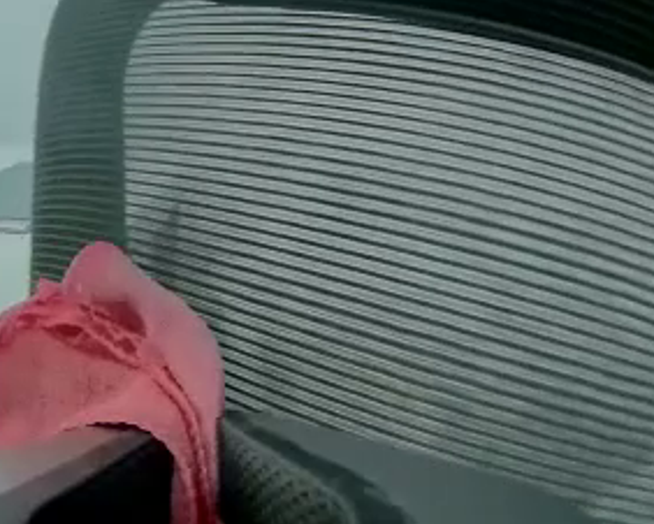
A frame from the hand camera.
Estimate the real-world distance between point (184, 22) and the red cloth located at (126, 393). No need to be exact. Tell me briefly. Answer: About 15 centimeters, straight-line.
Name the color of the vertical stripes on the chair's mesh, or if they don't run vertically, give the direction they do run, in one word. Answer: Horizontally
Please determine how far apart point (128, 193) and point (107, 233) are. No need to be exact. Tell me briefly. Answer: 2 centimeters or so.
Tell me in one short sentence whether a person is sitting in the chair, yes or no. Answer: No, nobody is sitting in the chair.
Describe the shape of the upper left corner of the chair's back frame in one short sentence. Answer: The upper left corner of the frame is rounded.
